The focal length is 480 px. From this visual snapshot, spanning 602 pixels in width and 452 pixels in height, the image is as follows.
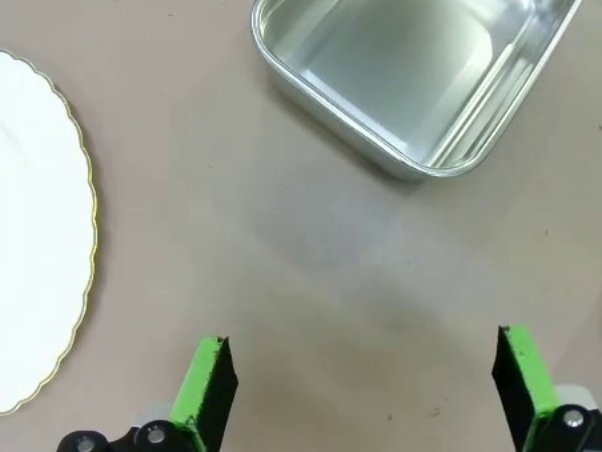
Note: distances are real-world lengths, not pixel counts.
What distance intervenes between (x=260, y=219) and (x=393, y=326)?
9.1 cm

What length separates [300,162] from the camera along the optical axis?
25.5 centimetres

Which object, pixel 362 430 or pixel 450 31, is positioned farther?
pixel 450 31

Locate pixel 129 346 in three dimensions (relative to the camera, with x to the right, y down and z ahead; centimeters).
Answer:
(-9.2, 6.4, 24.1)

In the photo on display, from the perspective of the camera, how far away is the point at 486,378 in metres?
0.25

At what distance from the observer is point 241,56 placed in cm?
25.9

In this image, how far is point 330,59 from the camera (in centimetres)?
26.1

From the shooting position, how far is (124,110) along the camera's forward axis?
0.827 ft

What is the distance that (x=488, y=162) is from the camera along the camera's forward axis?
0.859 feet

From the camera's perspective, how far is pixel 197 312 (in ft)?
0.80

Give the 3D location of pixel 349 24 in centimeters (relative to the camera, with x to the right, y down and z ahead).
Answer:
(2.7, -11.8, 26.4)

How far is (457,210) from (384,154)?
70mm

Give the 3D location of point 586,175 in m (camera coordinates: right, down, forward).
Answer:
(0.180, -0.031, 0.265)

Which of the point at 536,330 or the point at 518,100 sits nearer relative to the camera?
the point at 518,100

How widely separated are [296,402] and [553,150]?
0.21 metres

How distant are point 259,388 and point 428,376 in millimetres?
92

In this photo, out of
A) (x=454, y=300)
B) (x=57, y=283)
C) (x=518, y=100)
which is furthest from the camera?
(x=454, y=300)

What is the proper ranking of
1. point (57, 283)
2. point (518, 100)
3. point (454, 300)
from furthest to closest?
point (454, 300) > point (57, 283) > point (518, 100)

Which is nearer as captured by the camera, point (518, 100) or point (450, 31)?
point (518, 100)

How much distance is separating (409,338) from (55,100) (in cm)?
23.3

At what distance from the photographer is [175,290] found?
0.24 meters

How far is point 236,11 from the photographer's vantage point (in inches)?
10.27
